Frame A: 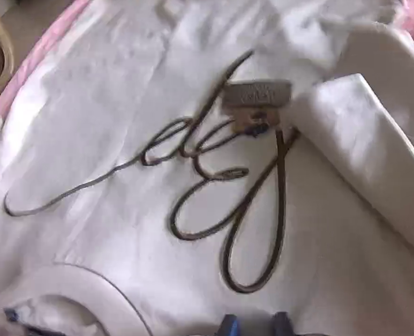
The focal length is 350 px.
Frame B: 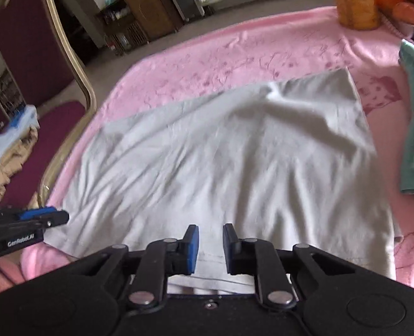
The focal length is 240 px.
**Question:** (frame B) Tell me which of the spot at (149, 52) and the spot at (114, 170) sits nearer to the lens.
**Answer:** spot at (114, 170)

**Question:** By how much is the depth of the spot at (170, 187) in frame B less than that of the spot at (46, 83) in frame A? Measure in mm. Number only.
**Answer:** 119

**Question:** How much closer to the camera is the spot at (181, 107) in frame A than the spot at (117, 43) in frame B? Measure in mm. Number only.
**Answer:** 2043

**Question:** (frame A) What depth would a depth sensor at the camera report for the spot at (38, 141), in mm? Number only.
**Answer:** 316

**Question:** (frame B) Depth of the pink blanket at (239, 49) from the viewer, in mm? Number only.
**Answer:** 427

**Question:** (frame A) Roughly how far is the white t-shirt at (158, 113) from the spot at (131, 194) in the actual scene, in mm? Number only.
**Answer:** 71

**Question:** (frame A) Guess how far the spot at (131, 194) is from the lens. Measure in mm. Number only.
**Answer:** 225

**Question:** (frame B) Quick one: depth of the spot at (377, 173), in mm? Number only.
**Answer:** 170

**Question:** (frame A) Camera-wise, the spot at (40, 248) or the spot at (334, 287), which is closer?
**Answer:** spot at (334, 287)

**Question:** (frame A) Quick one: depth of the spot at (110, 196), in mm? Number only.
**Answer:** 232

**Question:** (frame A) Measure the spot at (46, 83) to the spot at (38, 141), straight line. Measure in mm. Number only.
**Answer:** 109

